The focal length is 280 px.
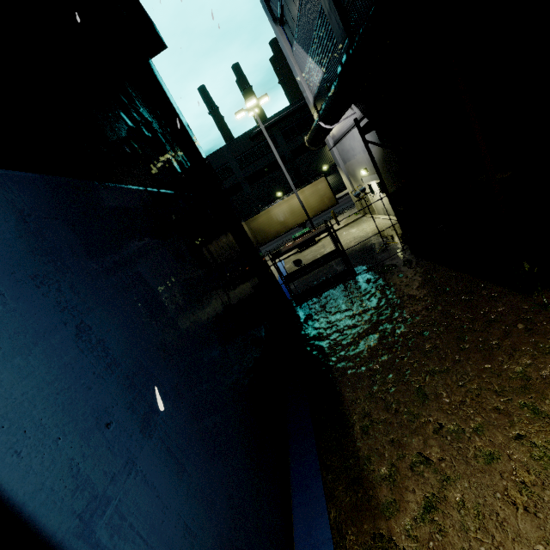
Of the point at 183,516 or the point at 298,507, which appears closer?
the point at 183,516

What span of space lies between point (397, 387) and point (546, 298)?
3089 millimetres

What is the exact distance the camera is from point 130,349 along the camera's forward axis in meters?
2.52

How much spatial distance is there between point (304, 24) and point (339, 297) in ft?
43.6

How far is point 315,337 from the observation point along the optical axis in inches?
307

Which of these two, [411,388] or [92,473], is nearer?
[92,473]

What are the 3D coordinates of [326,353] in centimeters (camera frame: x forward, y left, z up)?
(682, -129, -195)

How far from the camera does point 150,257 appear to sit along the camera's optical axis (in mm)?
3689

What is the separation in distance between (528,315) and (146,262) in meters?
6.21

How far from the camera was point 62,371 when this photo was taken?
1854mm

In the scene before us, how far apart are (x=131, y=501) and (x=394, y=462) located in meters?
3.37

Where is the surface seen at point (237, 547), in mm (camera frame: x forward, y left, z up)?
(2525, 343, -2506)

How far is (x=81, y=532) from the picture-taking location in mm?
1514

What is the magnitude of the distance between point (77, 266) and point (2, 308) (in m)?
0.78

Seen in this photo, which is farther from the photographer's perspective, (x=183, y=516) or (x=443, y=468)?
(x=443, y=468)

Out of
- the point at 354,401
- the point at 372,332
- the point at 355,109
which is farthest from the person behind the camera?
the point at 355,109

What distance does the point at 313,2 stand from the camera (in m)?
11.3

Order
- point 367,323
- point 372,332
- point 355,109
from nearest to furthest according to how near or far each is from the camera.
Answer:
1. point 372,332
2. point 367,323
3. point 355,109

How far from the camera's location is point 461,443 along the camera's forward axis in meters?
3.53

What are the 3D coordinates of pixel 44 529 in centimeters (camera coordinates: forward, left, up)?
(138, 116, -128)

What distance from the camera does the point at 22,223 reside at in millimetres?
2137

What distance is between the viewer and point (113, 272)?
2828 millimetres

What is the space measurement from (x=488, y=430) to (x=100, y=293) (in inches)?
189
